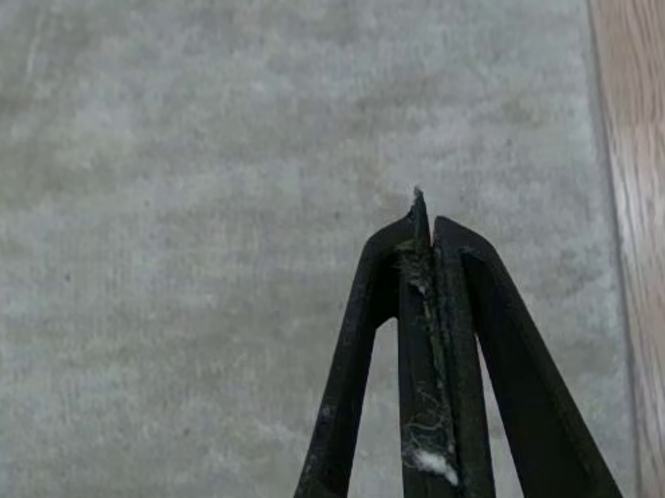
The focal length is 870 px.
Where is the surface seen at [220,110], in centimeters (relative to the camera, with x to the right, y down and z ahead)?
(-9.2, -11.3, 72.4)

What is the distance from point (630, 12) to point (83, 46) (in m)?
0.463

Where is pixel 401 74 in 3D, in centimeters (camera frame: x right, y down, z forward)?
(5.8, -14.3, 72.2)

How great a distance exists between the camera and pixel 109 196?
0.711 metres

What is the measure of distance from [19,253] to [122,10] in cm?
22.6

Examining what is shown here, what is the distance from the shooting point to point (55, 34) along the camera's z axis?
750 mm

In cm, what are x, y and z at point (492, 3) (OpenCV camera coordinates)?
(13.5, -20.5, 73.3)

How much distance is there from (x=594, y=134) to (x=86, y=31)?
0.434 meters

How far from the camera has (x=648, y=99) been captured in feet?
2.330

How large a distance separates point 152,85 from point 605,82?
377 millimetres

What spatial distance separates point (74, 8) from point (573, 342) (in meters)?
0.501

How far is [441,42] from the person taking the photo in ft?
2.386

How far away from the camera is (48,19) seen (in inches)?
29.67

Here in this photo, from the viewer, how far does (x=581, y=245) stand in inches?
26.57

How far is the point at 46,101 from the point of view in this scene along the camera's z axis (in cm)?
73.6

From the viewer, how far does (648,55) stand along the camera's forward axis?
720 mm

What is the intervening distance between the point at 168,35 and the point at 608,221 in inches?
15.58

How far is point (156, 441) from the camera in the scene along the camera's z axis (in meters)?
0.660
